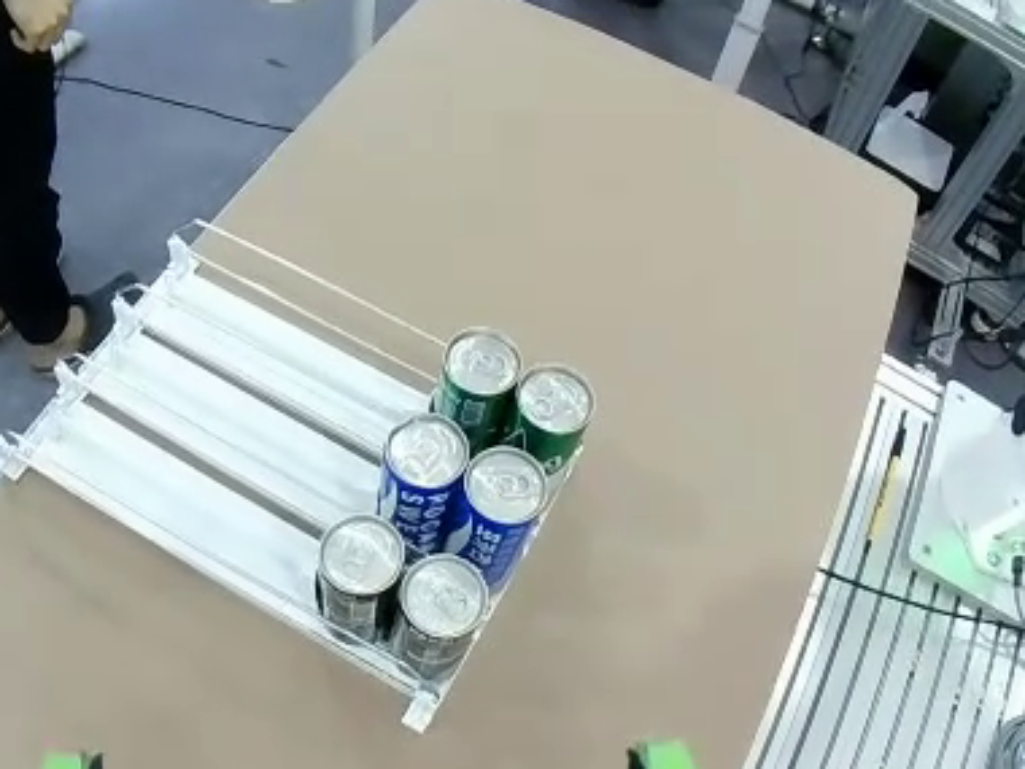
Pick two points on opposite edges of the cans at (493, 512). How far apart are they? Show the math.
Actual size ≈ 4.6 cm
Edges: (462, 497), (529, 531)
Apparent size = √((529 - 462)² + (531 - 497)²) = 75 px
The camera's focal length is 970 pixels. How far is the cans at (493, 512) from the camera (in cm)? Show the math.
Depth = focal length × actual size / apparent size = 970 × 4.6 / 75 = 59.5 cm
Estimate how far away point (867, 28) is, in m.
2.129
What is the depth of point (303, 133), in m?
0.896
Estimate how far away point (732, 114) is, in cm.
95.6
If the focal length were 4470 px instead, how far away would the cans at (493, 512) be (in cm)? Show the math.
Depth = focal length × actual size / apparent size = 4470 × 4.6 / 75 = 274.2 cm
